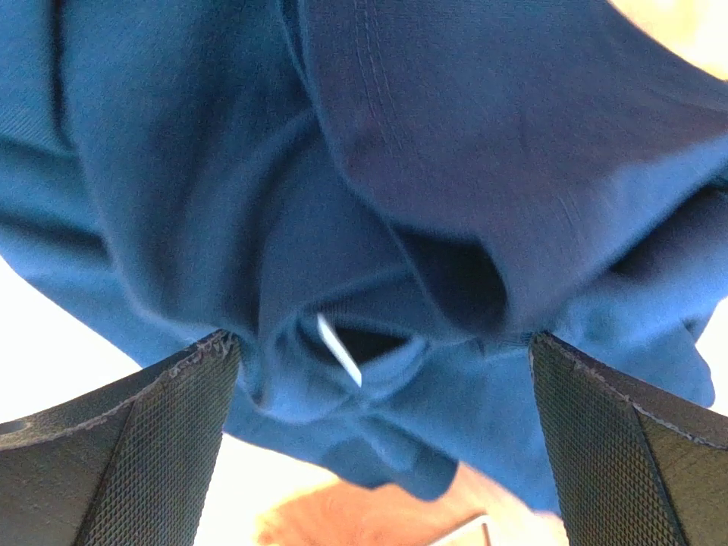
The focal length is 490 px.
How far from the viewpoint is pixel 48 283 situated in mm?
165

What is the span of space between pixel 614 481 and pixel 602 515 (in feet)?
0.035

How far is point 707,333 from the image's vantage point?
1.050ft

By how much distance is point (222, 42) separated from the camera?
5.45 inches

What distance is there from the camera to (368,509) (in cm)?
29.8

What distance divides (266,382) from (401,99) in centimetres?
9.2

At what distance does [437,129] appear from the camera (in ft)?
0.470

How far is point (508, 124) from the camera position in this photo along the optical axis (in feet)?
0.490

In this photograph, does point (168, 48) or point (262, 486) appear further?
point (262, 486)

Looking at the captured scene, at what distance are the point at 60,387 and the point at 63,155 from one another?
0.105 m

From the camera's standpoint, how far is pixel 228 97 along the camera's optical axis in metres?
0.142

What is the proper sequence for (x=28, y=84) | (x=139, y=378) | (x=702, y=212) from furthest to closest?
(x=702, y=212)
(x=28, y=84)
(x=139, y=378)

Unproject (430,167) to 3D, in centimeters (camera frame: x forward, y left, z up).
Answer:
(13.8, -1.9, 3.0)

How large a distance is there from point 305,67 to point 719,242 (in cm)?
14.9

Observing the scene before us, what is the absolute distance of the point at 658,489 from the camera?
77 mm

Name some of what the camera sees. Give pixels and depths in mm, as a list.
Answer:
- folded blue cloth (406, 205): 131 mm

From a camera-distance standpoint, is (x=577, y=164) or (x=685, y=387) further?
(x=685, y=387)

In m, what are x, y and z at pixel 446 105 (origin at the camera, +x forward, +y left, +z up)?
(0.146, -0.025, 0.050)
